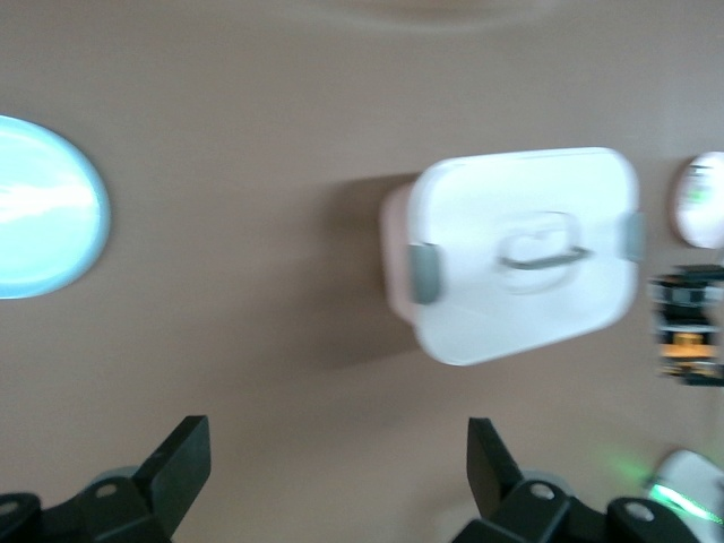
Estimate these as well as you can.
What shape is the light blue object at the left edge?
It looks round, though part of it is cut off by the edge of the photo.

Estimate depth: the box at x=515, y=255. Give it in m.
0.52

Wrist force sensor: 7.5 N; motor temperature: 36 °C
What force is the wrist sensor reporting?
The wrist sensor is reporting 7.5 N.

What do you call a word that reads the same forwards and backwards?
It is called a palindrome.

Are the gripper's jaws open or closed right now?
They are open.

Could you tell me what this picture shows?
Two black gripper fingers reach over a beige surface holding a white lidded container with grey clips, a shiny light blue round object, and a few smaller items along the right side, one with a green glow.

